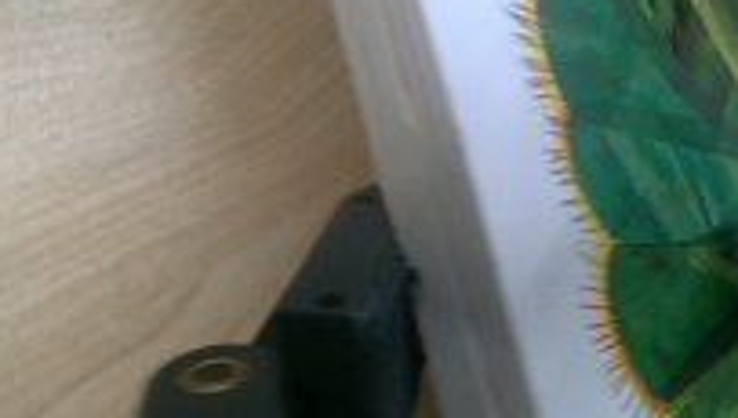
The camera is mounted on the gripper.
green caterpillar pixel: (x=663, y=99)
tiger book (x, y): no tiger book in this image
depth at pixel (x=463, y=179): 9.5 cm
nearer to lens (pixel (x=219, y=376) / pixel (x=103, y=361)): pixel (x=219, y=376)
